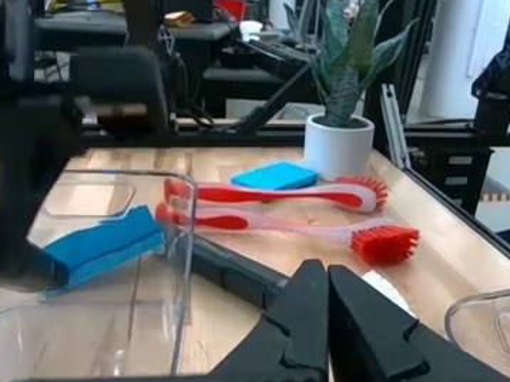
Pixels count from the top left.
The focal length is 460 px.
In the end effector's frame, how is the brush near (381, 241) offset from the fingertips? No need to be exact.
The gripper should go 8cm right, 13cm down and 31cm forward.
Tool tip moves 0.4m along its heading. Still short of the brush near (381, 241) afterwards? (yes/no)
No
